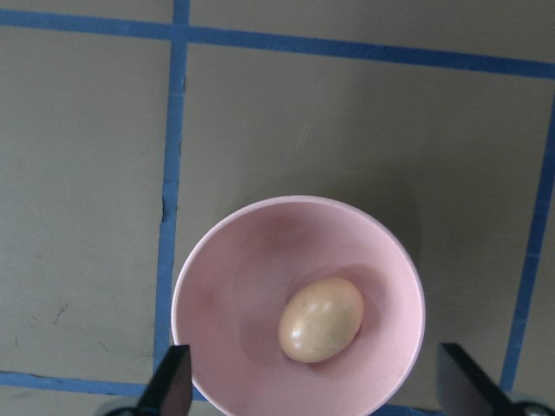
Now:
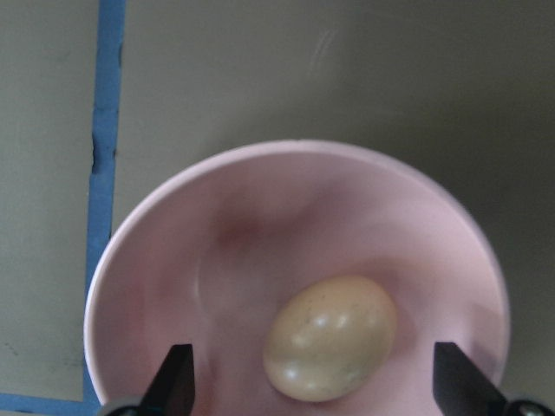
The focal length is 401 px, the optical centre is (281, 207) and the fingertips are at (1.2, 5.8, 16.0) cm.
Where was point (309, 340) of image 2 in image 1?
[306, 321]
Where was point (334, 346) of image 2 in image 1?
[322, 323]
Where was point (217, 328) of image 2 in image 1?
[247, 319]
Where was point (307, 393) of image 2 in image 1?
[307, 356]
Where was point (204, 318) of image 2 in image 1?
[238, 313]
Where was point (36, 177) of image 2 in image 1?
[125, 226]
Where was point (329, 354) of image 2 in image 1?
[320, 328]
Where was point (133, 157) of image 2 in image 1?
[188, 210]
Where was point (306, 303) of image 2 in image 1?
[303, 297]
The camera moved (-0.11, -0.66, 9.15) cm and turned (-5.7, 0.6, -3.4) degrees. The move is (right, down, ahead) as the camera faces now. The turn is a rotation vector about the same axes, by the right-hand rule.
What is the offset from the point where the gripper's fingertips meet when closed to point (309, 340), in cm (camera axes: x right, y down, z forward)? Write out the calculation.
In image 1: (306, 321)
Lens distortion: small
With the camera's turn undone = (306, 321) rotated by (5.7, -0.6, 3.4) degrees = (296, 280)
Shift in y = 280 − 340 = -60 px
Pixels from centre = 280 − 207 = 73 px
Depth = (focal length × move down − pixels from centre × move ahead) / shift = (401 × (-0.66) − 73 × 9.15) / (-60) = (-264.66 − 667.95) / (-60) = -932.61 / (-60) = 15.5 cm
Right of the camera = (x − centre x) × depth / focal length = (309 − 281) × 15.5 / 401 = 1.1 cm
Down from the camera = (y − centre y) × depth / focal length = (340 − 207) × 15.5 / 401 = 5.1 cm
From the fingertips = (right, down, depth) − fingertips = (1.1, 5.1, 15.5) − (1.2, 5.8, 16.0) = (-0.1, -0.7, -0.5) cm
If I closed now, would that point be between the fingertips? yes
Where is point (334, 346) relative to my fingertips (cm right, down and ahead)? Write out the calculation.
In image 1: (322, 323)
Lens distortion: small
With the camera's turn undone = (322, 323) rotated by (5.7, -0.6, 3.4) degrees = (311, 283)
Shift in y = 283 − 346 = -63 px
Pixels from centre = 283 − 207 = 76 px
Depth = (focal length × move down − pixels from centre × move ahead) / shift = (401 × (-0.66) − 76 × 9.15) / (-63) = (-264.66 − 695.4) / (-63) = -960.06 / (-63) = 15.2 cm
Right of the camera = (x − centre x) × depth / focal length = (334 − 281) × 15.2 / 401 = 2.0 cm
Down from the camera = (y − centre y) × depth / focal length = (346 − 207) × 15.2 / 401 = 5.3 cm
From the fingertips = (right, down, depth) − fingertips = (2.0, 5.3, 15.2) − (1.2, 5.8, 16.0) = (0.8, -0.5, -0.8) cm
If I closed now, would that point be between the fingertips? yes
